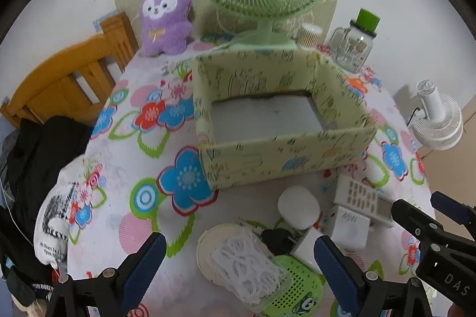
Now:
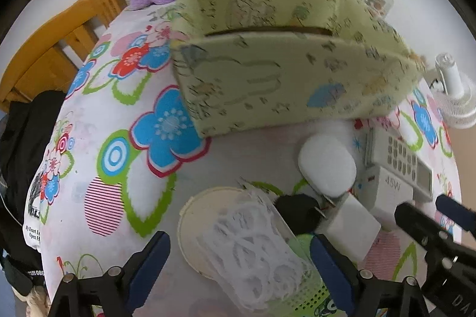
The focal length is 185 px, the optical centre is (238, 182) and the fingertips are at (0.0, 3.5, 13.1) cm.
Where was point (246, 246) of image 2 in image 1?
[241, 262]
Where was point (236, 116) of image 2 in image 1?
[236, 179]
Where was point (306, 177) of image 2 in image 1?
[283, 217]
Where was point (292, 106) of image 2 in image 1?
[272, 171]
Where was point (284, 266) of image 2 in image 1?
[266, 272]
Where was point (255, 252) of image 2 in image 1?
[247, 265]
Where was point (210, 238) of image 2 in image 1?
[217, 258]
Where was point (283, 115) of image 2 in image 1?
[267, 176]
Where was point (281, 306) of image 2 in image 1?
[268, 303]
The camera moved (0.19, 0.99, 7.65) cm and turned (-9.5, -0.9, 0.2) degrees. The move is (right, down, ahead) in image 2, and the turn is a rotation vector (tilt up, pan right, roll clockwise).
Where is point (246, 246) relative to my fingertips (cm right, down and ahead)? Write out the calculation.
Match in image 1: (241, 262)
Lens distortion: too large to triangulate
Depth ≈ 12.3 cm
Right of the camera ≈ 0.5 cm
Down from the camera ≈ 4.5 cm
From the fingertips = (right, down, depth) − fingertips = (0.5, 4.5, 12.3) − (0.0, 3.5, 13.1) = (0.5, 1.0, -0.8) cm
Between the fingers? yes
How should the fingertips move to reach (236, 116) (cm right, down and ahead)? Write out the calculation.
Match in image 1: (236, 179)
Lens distortion: too large to triangulate
Depth ≈ 13.0 cm
Right of the camera ≈ -0.2 cm
Down from the camera ≈ -4.8 cm
From the fingertips = (right, down, depth) − fingertips = (-0.2, -4.8, 13.0) − (0.0, 3.5, 13.1) = (-0.2, -8.3, -0.1) cm
Between the fingers? no
